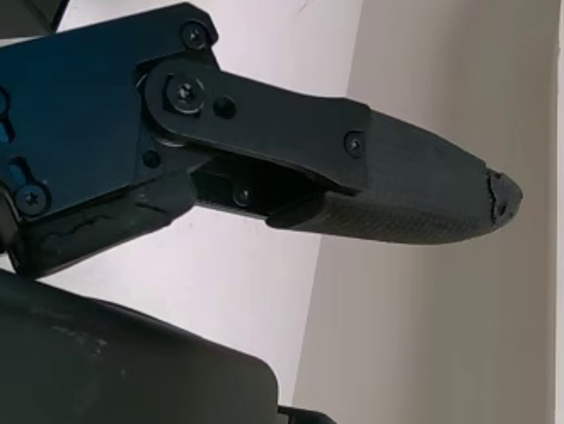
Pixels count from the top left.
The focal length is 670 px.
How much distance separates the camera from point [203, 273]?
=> approximately 482 millimeters
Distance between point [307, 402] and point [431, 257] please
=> approximately 235 millimeters
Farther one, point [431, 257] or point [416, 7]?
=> point [416, 7]
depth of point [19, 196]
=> approximately 79 millimeters
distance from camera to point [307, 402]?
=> approximately 806 millimeters
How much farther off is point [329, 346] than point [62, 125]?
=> approximately 743 millimeters
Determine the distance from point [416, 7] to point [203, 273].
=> approximately 663 millimeters
